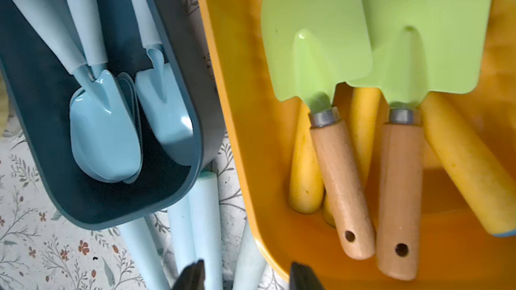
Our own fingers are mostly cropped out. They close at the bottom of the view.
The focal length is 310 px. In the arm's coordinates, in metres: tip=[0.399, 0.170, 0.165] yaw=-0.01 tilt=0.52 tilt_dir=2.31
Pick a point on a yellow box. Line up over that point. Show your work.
Yellow box: at (229, 33)
Where the gripper would land: (320, 169)
Gap right in the picture ≈ -0.056 m
Gap up in the picture ≈ 0.083 m
Picture right, in the arm's axes = (cos(yaw), sin(yaw)) = (cos(-0.01), sin(-0.01)) = (1.000, -0.010)
Picture up, in the arm's axes = (-sin(yaw), cos(yaw)) = (0.010, 1.000)
Move = gap right · picture right + gap up · picture up = -0.056 · (1.000, -0.010) + 0.083 · (0.010, 1.000) = (-0.055, 0.084) m
Target = tip + move = (0.399, 0.170) + (-0.055, 0.084) = (0.344, 0.254) m
Length of the move = √((-0.055)² + 0.084²) = 0.100 m
Lined up before the move (within 0.02 m)? 0.100 ≥ 0.02, so no
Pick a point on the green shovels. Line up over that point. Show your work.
Green shovels: at (421, 0)
Where the gripper would land: (320, 169)
Gap right in the picture ≈ 0.055 m
Gap up in the picture ≈ 0.097 m
Picture right, in the arm's axes = (cos(yaw), sin(yaw)) = (cos(-0.01), sin(-0.01)) = (1.000, -0.010)
Picture up, in the arm's axes = (-sin(yaw), cos(yaw)) = (0.010, 1.000)
Move = gap right · picture right + gap up · picture up = 0.055 · (1.000, -0.010) + 0.097 · (0.010, 1.000) = (0.056, 0.096) m
Target = tip + move = (0.399, 0.170) + (0.056, 0.096) = (0.455, 0.266) m
Length of the move = √(0.056² + 0.096²) = 0.111 m
Lined up before the move (within 0.02 m)? 0.111 ≥ 0.02, so no
